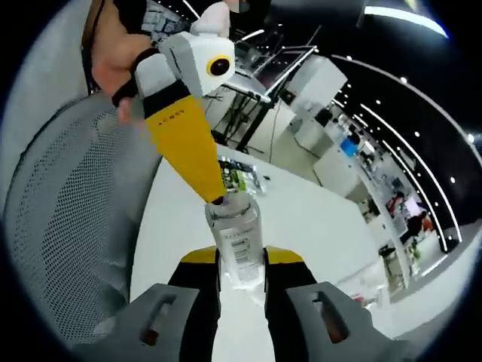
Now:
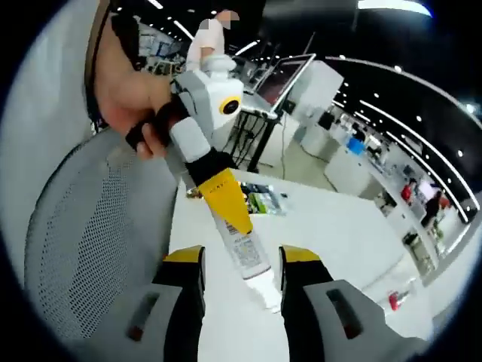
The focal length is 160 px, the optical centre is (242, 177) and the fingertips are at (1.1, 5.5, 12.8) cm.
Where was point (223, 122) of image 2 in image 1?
[211, 87]
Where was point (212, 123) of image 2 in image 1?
[199, 86]
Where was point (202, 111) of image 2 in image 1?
[186, 70]
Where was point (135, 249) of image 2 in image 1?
[112, 212]
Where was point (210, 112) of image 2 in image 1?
[196, 72]
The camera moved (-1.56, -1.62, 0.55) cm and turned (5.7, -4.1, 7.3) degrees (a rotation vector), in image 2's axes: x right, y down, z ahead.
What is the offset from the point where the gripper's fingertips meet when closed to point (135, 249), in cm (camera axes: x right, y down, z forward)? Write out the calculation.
Same point in image 1: (112, 212)
Lens distortion: too large to triangulate
Depth by eye ≈ 19.8 cm
Right of the camera ≈ -17.5 cm
Down from the camera ≈ 11.7 cm
Offset = (right, down, depth) - fingertips = (-17.5, 11.7, 19.8) - (1.1, 5.5, 12.8) = (-18.6, 6.2, 7.0) cm
Between the fingers? no
